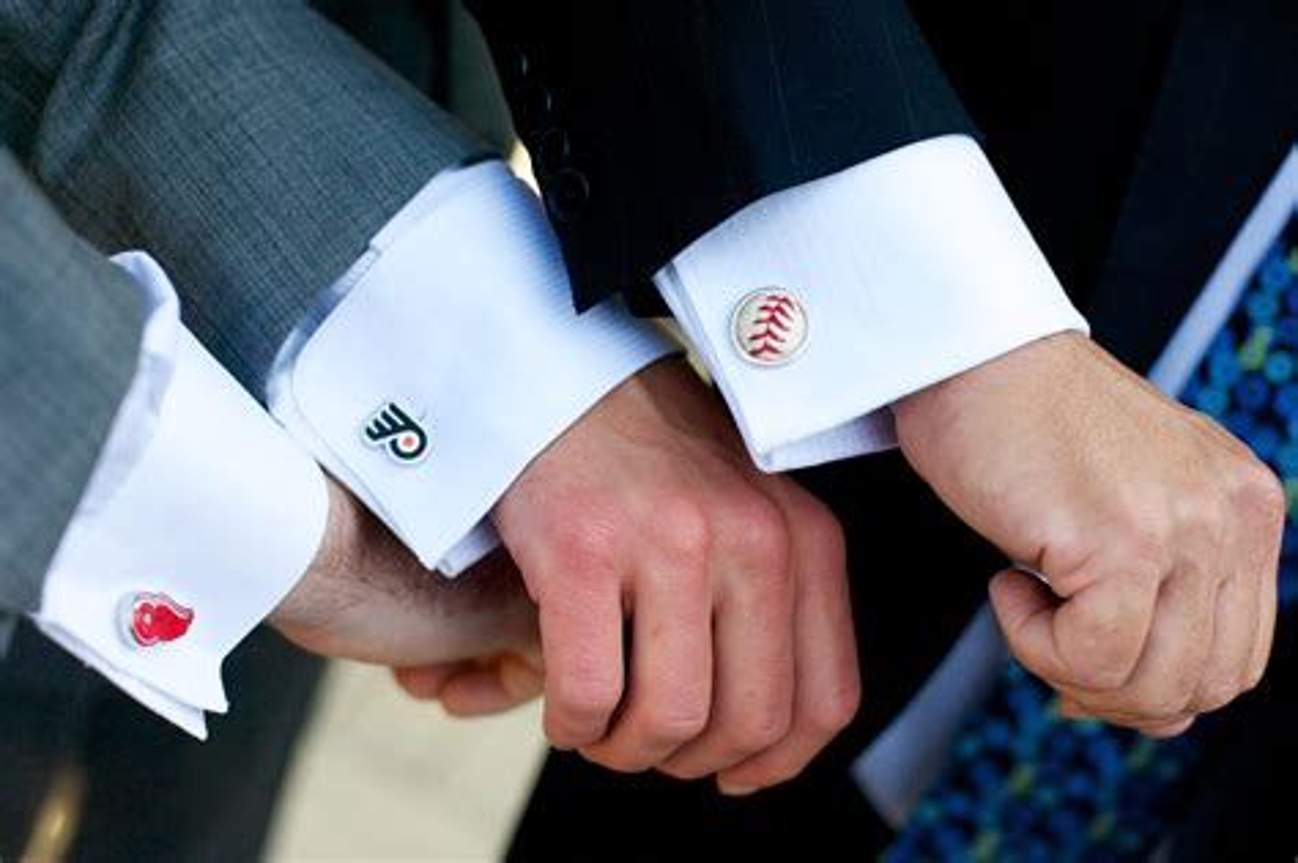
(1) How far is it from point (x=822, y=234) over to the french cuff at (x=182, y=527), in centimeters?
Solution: roughly 17.5 cm
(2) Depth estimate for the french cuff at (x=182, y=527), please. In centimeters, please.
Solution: roughly 63.8 cm
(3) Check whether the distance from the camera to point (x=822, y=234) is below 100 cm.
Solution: yes
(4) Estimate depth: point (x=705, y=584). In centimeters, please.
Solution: roughly 68.8 cm
